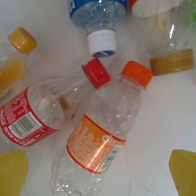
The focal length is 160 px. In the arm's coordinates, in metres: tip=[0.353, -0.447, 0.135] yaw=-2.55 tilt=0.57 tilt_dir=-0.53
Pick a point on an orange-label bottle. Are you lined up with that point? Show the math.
Orange-label bottle: at (101, 137)
Going straight down, the gripper lands at: (114, 139)
Gap right in the picture ≈ -0.011 m
Gap up in the picture ≈ 0.002 m
Picture right, in the arm's axes = (cos(yaw), sin(yaw)) = (cos(-2.55), sin(-2.55)) = (-0.830, -0.558)
Picture up, in the arm's axes = (-sin(yaw), cos(yaw)) = (0.558, -0.830)
Move = gap right × picture right + gap up × picture up = -0.011 × (-0.830, -0.558) + 0.002 × (0.558, -0.830) = (0.010, 0.004) m
Goal = tip + move = (0.353, -0.447) + (0.010, 0.004) = (0.363, -0.443) m
Length of the move = √(0.010² + 0.004²) = 0.011 m
Lined up (within 0.02 m)? 0.011 < 0.02, so yes
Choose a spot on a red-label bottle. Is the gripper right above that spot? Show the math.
Red-label bottle: at (30, 119)
Going straight down, the gripper lands at: (114, 139)
Gap right in the picture ≈ -0.086 m
Gap up in the picture ≈ 0.018 m
Picture right, in the arm's axes = (cos(yaw), sin(yaw)) = (cos(-2.55), sin(-2.55)) = (-0.830, -0.558)
Picture up, in the arm's axes = (-sin(yaw), cos(yaw)) = (0.558, -0.830)
Move = gap right × picture right + gap up × picture up = -0.086 × (-0.830, -0.558) + 0.018 × (0.558, -0.830) = (0.081, 0.033) m
Goal = tip + move = (0.353, -0.447) + (0.081, 0.033) = (0.434, -0.414) m
Length of the move = √(0.081² + 0.033²) = 0.087 m
Lined up (within 0.02 m)? 0.087 ≥ 0.02, so no
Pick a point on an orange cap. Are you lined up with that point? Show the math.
Orange cap: at (136, 74)
Going straight down, the gripper lands at: (114, 139)
Gap right in the picture ≈ 0.021 m
Gap up in the picture ≈ 0.062 m
Picture right, in the arm's axes = (cos(yaw), sin(yaw)) = (cos(-2.55), sin(-2.55)) = (-0.830, -0.558)
Picture up, in the arm's axes = (-sin(yaw), cos(yaw)) = (0.558, -0.830)
Move = gap right × picture right + gap up × picture up = 0.021 × (-0.830, -0.558) + 0.062 × (0.558, -0.830) = (0.017, -0.063) m
Goal = tip + move = (0.353, -0.447) + (0.017, -0.063) = (0.370, -0.510) m
Length of the move = √(0.017² + (-0.063)²) = 0.065 m
Lined up (within 0.02 m)? 0.065 ≥ 0.02, so no
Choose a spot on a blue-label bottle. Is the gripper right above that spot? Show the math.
Blue-label bottle: at (95, 14)
Going straight down, the gripper lands at: (114, 139)
Gap right in the picture ≈ -0.016 m
Gap up in the picture ≈ 0.120 m
Picture right, in the arm's axes = (cos(yaw), sin(yaw)) = (cos(-2.55), sin(-2.55)) = (-0.830, -0.558)
Picture up, in the arm's axes = (-sin(yaw), cos(yaw)) = (0.558, -0.830)
Move = gap right × picture right + gap up × picture up = -0.016 × (-0.830, -0.558) + 0.120 × (0.558, -0.830) = (0.080, -0.091) m
Goal = tip + move = (0.353, -0.447) + (0.080, -0.091) = (0.433, -0.538) m
Length of the move = √(0.080² + (-0.091)²) = 0.121 m
Lined up (within 0.02 m)? 0.121 ≥ 0.02, so no
